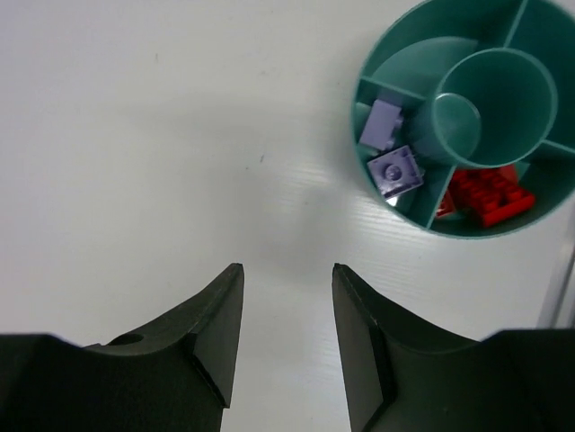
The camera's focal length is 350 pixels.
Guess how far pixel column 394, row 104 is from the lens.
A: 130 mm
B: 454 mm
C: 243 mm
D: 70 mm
C

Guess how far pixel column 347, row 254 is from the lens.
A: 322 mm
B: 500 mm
A

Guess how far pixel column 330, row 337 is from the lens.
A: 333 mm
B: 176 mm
A

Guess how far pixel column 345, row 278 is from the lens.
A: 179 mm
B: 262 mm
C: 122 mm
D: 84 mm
C

